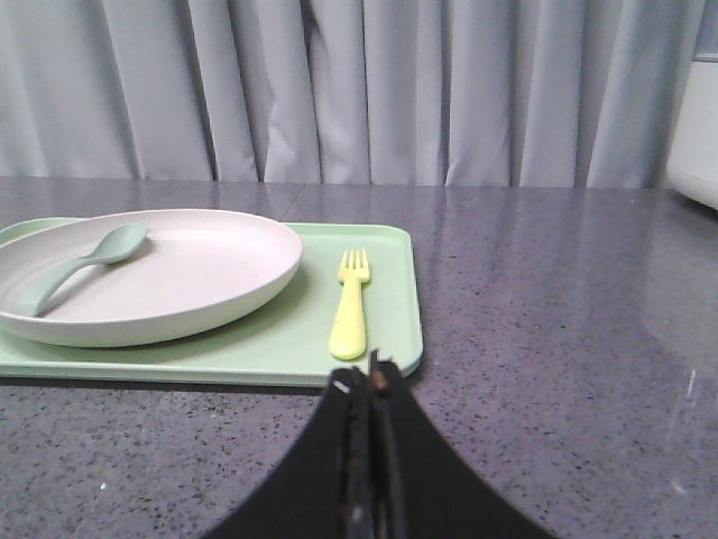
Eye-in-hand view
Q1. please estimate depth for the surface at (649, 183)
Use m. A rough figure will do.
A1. approximately 0.73 m

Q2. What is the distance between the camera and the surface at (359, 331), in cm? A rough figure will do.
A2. approximately 34 cm

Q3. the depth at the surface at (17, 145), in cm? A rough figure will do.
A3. approximately 78 cm

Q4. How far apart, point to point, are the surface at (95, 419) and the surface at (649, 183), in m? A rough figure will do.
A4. approximately 0.71 m

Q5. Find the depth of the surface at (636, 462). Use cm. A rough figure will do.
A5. approximately 25 cm

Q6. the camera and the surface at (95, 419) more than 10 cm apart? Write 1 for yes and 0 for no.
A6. 1

